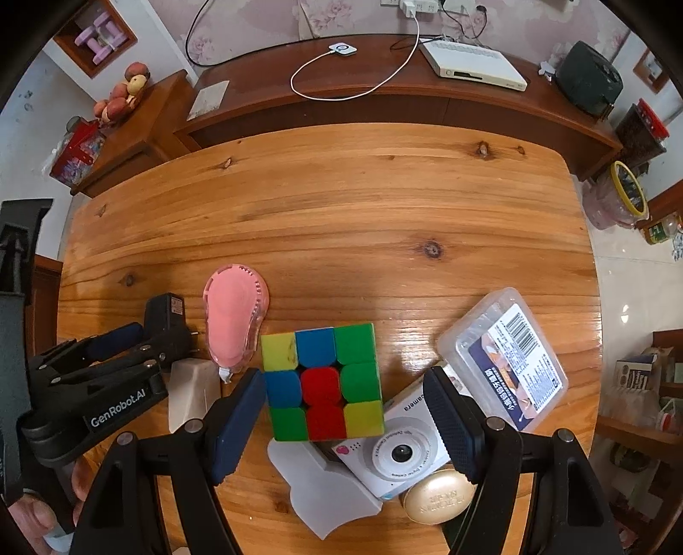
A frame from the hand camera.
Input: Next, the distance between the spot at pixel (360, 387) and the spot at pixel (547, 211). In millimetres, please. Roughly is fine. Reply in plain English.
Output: I get 208 millimeters.
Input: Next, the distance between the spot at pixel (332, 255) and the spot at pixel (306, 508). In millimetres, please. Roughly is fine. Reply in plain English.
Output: I get 172 millimeters.
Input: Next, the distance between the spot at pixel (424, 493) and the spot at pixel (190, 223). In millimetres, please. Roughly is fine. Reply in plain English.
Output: I get 270 millimeters.
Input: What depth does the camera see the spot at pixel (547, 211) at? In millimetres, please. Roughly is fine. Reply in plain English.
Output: Roughly 166 millimeters from the viewpoint.
